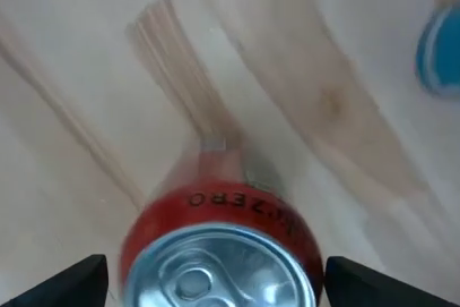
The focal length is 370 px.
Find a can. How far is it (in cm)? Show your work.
Pixel: (222, 272)
Opposite edges: (120, 267), (321, 267)
Span in the image = 321 − 120 = 201 px
Actual span ≈ 5.3 cm
Depth = focal length × actual span ÷ span in the image = 370 × 5.3 ÷ 201 = 9.8 cm
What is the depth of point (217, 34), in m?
0.192
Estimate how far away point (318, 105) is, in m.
0.198
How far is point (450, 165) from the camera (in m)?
0.201
